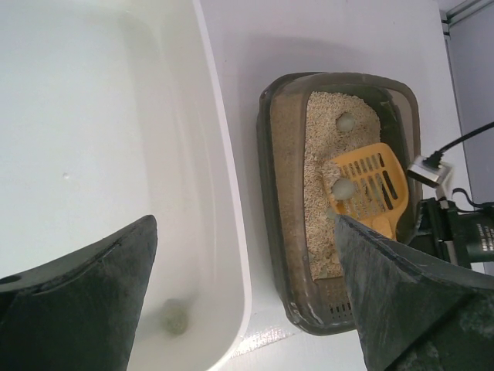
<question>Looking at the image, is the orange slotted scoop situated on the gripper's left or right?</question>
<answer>Right.</answer>
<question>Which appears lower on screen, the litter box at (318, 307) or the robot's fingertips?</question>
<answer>The litter box at (318, 307).</answer>
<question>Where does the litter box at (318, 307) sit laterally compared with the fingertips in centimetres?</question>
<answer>Right by 8.6 centimeters.</answer>
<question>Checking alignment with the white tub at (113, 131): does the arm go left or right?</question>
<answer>Left.</answer>
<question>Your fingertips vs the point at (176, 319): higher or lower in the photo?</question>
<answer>Higher.</answer>
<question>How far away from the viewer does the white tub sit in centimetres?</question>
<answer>35.9 centimeters.</answer>
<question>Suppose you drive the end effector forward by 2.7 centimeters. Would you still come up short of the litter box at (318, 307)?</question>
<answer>Yes.</answer>
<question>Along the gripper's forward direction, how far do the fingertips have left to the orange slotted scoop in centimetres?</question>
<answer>16.5 centimeters.</answer>
